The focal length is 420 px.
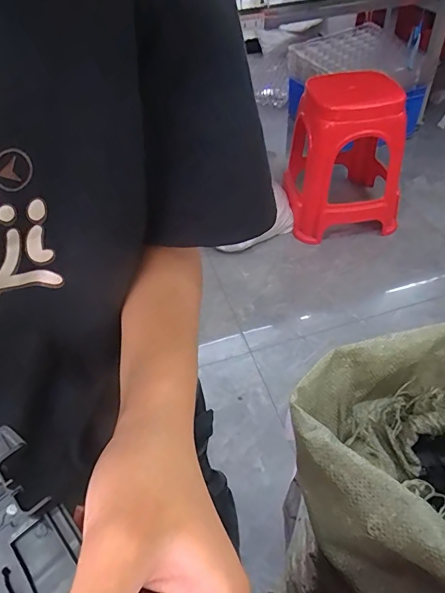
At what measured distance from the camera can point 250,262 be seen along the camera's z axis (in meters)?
1.42

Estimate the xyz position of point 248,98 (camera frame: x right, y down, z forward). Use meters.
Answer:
(0.015, -0.112, 0.238)

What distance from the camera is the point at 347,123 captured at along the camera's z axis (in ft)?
4.00

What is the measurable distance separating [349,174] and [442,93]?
1.27m

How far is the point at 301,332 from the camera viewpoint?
1211 mm

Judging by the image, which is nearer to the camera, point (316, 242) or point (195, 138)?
point (195, 138)

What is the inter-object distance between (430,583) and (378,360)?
0.22m

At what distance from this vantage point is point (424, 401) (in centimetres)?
56.8

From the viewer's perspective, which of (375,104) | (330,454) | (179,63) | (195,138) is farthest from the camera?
(375,104)

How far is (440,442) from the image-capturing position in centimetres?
59.0

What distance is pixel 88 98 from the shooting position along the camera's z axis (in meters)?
0.23

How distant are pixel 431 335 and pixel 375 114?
0.89m

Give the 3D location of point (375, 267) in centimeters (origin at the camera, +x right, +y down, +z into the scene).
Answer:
(52.0, -9.8, 143.2)

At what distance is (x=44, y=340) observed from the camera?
0.30 m

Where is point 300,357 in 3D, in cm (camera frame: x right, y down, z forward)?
(21.2, 16.6, 114.8)

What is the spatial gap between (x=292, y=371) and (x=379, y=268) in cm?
53.4

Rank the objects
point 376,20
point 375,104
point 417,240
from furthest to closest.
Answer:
point 376,20 > point 417,240 > point 375,104

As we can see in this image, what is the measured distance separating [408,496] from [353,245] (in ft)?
4.11

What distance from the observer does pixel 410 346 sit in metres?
0.51

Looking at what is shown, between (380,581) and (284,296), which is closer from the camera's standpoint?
(380,581)

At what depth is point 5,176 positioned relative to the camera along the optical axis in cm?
20.3

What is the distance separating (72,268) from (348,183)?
1.57 meters
